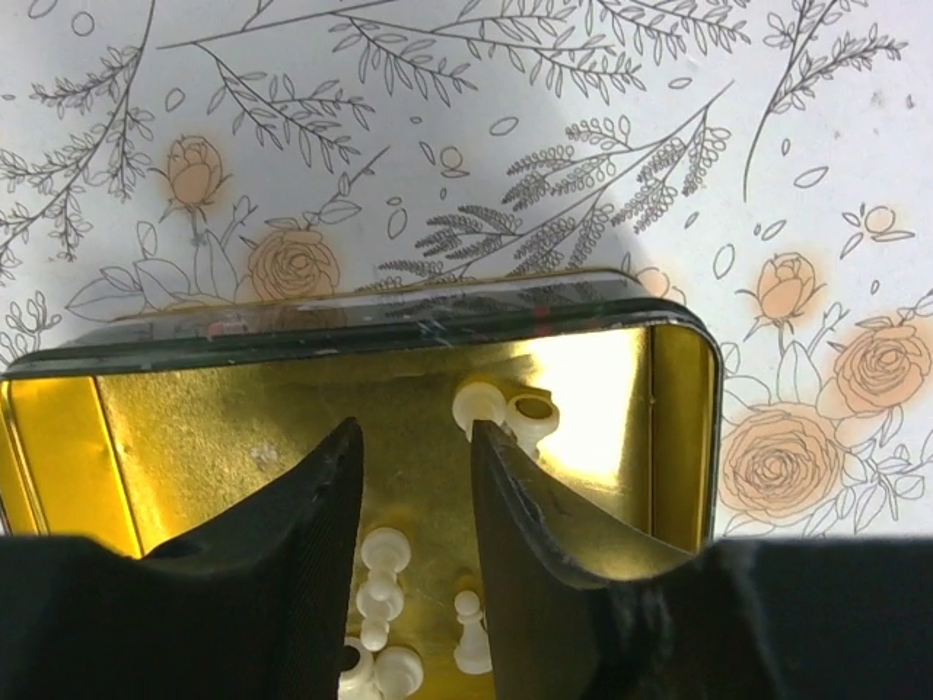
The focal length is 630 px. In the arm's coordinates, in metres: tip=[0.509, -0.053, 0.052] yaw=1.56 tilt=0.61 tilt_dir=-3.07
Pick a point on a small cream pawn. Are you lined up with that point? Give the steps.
Small cream pawn: at (473, 659)
Going straight down, the gripper lands at: (427, 382)
Gap right in the picture: about 0.016 m
Gap up in the picture: about -0.094 m
Picture right, in the arm's axes = (cos(yaw), sin(yaw)) = (cos(1.56), sin(1.56)) = (0.011, 1.000)
Picture up, in the arm's axes = (-sin(yaw), cos(yaw)) = (-1.000, 0.011)
Move = gap right * picture right + gap up * picture up = 0.016 * (0.011, 1.000) + (-0.094) * (-1.000, 0.011) = (0.094, 0.015) m
Target = tip + move = (0.509, -0.053) + (0.094, 0.015) = (0.603, -0.038) m
Length of the move = sqrt(0.094^2 + 0.015^2) = 0.095 m
Lined up (within 0.02 m)? 0.095 >= 0.02, so no
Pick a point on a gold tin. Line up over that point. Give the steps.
Gold tin: at (143, 422)
Going straight down, the gripper lands at: (427, 382)
Gap right in the picture: about -0.090 m
Gap up in the picture: about -0.015 m
Picture right, in the arm's axes = (cos(yaw), sin(yaw)) = (cos(1.56), sin(1.56)) = (0.011, 1.000)
Picture up, in the arm's axes = (-sin(yaw), cos(yaw)) = (-1.000, 0.011)
Move = gap right * picture right + gap up * picture up = -0.090 * (0.011, 1.000) + (-0.015) * (-1.000, 0.011) = (0.014, -0.090) m
Target = tip + move = (0.509, -0.053) + (0.014, -0.090) = (0.523, -0.143) m
Length of the move = sqrt(0.014^2 + (-0.090)^2) = 0.091 m
Lined up to begin with (within 0.02 m)? 0.091 >= 0.02, so no
